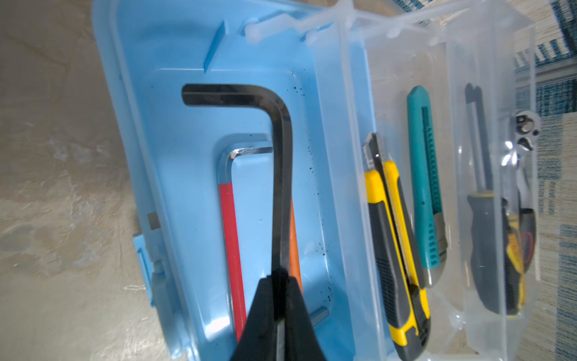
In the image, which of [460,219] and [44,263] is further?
[460,219]

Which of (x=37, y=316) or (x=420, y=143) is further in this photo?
(x=420, y=143)

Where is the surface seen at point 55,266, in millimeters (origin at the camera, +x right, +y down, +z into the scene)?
(-135, 53, 122)

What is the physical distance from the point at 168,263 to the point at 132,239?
0.075 metres

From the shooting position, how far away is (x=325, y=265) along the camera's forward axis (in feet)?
0.733

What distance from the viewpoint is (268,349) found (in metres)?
0.059

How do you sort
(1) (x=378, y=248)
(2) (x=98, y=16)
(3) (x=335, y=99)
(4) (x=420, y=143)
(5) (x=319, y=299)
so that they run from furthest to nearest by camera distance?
1. (5) (x=319, y=299)
2. (4) (x=420, y=143)
3. (1) (x=378, y=248)
4. (3) (x=335, y=99)
5. (2) (x=98, y=16)

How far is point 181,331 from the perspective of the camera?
0.291 ft

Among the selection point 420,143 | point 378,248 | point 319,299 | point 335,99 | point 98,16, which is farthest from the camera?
point 319,299

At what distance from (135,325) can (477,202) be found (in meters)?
0.254

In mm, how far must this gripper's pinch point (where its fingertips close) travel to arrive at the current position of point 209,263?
91

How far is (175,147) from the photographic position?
152mm

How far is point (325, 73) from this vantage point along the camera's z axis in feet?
0.383

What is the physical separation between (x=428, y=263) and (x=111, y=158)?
0.251 meters

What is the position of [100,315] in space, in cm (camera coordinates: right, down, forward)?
(-11.6, 8.7, 13.3)

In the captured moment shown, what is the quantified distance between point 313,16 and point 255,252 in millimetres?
169

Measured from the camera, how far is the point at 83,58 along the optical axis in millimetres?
126

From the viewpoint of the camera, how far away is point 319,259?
220 mm

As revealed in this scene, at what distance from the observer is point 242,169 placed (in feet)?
0.578

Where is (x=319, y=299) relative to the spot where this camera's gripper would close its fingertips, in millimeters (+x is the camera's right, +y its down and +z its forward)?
(47, 76, 126)

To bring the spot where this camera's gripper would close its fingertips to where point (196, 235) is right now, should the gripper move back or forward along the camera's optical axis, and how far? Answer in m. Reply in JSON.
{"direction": "forward", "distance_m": 0.066}

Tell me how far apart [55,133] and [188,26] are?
10.1 centimetres

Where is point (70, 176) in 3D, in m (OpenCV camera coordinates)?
(-0.128, 0.001, 0.125)

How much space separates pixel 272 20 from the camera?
111 millimetres

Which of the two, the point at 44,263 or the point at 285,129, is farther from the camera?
the point at 44,263

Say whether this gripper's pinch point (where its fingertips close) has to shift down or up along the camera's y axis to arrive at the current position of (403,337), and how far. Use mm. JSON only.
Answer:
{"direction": "down", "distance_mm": 59}

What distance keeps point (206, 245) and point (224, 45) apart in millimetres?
138
